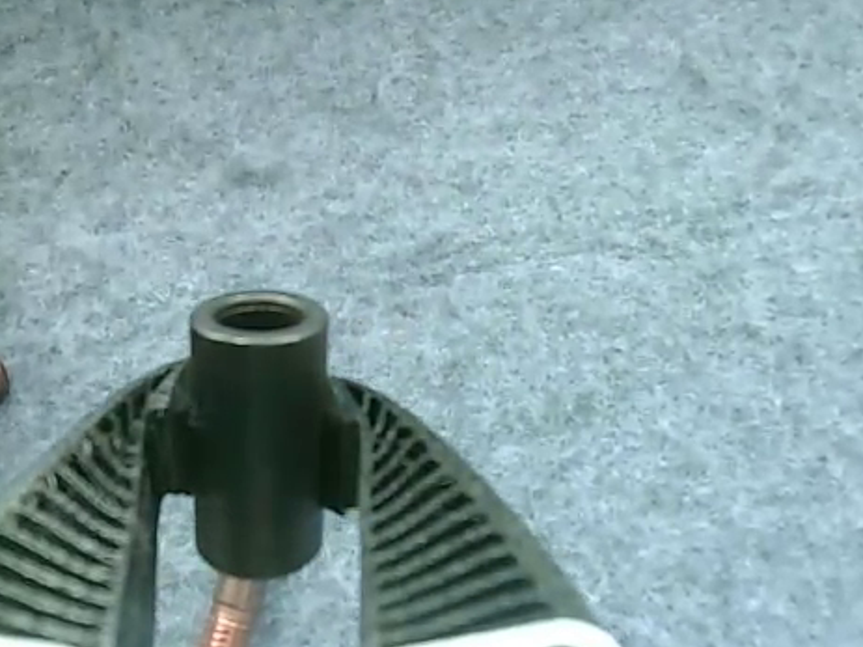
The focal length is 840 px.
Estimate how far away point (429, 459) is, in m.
0.104
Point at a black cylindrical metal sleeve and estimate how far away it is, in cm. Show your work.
Position in the image: (256, 373)
Edges: (195, 440), (323, 430)
Span in pixels = √((323 - 195)² + (440 - 430)²) = 128 px
Physical span ≈ 1.7 cm
Distance from the camera = focal length · physical span / span in pixels = 840 · 1.7 / 128 = 11.2 cm
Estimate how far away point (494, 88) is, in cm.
24.0
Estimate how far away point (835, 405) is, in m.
0.187
